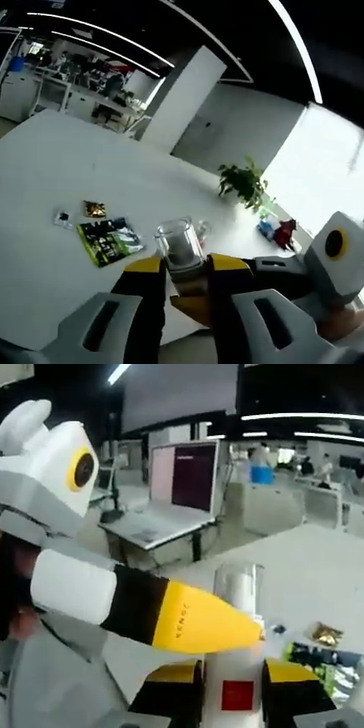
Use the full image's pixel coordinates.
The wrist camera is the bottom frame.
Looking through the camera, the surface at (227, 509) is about 357 cm away.
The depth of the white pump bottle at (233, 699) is 8 cm.
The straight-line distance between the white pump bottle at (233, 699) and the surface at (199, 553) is 82 cm.
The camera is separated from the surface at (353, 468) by 338 cm.
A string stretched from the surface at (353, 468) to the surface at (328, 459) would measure 60 cm.
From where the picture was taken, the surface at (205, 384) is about 48 cm away.
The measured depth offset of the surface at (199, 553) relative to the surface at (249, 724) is 83 cm.
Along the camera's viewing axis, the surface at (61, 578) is 7 cm out.
